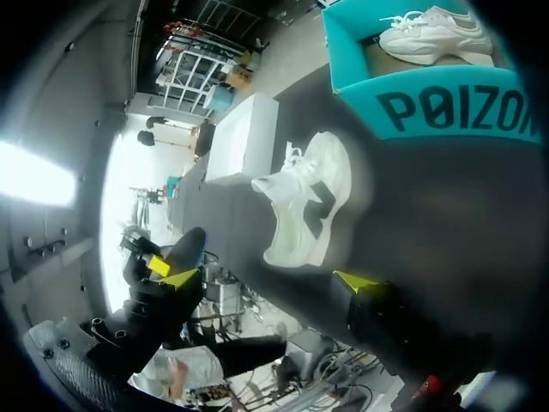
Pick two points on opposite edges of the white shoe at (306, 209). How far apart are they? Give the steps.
True size: about 23.7 cm
Edges: (297, 149), (315, 264)
Size in the image = sqrt((315 - 297)^2 + (264 - 149)^2) = 116 px
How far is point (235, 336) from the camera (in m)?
2.104
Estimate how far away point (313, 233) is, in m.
0.325
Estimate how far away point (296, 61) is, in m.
1.691
